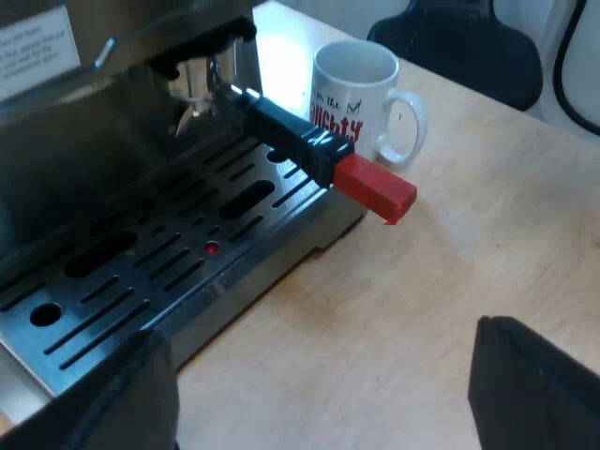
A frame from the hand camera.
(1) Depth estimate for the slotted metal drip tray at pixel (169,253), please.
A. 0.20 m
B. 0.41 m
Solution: B.
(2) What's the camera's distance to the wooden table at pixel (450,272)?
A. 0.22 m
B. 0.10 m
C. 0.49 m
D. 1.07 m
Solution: C.
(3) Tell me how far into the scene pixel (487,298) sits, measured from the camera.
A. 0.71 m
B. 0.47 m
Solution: B.
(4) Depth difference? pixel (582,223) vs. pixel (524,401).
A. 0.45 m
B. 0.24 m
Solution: A.
